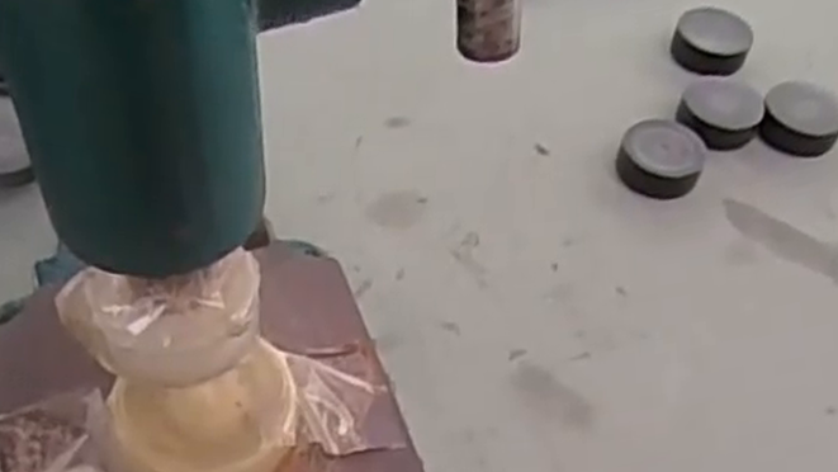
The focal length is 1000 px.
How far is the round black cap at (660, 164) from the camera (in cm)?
39.4
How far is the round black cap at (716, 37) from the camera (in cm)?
44.2
